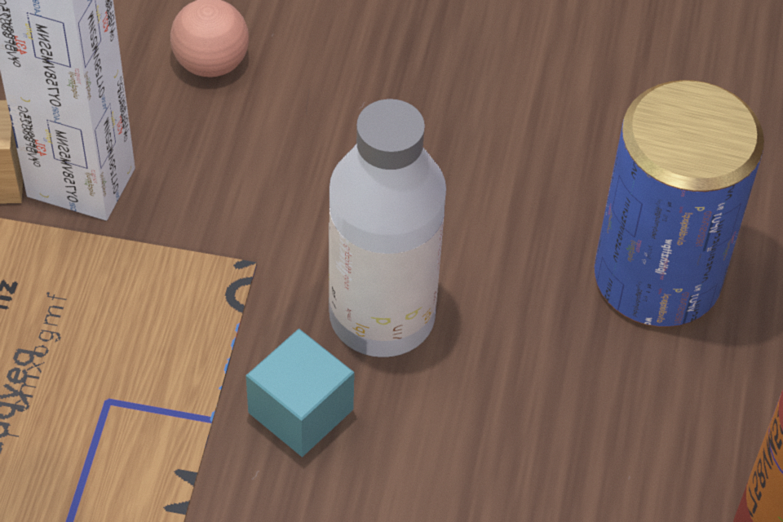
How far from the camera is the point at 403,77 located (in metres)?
1.060

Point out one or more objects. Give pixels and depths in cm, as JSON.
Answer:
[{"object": "cube", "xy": [300, 392], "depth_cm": 89.8}, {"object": "ball", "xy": [209, 37], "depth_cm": 102.3}]

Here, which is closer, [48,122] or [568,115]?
[48,122]

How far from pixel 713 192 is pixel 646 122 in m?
0.046

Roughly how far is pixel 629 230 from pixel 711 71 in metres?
0.189

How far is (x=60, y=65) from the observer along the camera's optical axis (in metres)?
0.902

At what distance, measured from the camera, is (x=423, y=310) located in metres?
0.934

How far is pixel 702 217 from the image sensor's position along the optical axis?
888mm

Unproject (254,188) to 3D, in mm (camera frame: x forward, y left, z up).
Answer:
(1012, 73, 38)

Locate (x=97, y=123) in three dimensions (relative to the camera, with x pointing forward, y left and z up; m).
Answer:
(0.939, 0.145, 0.068)

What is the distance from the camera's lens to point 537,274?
3.233 ft

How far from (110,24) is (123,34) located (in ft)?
0.515

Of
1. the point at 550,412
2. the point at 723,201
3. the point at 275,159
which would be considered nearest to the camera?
the point at 723,201

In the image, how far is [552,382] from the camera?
0.948 meters

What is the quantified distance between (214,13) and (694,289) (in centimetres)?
29.8

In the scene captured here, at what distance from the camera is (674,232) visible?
0.898m

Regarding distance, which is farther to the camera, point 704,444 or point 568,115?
point 568,115

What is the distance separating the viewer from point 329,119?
1.041 meters
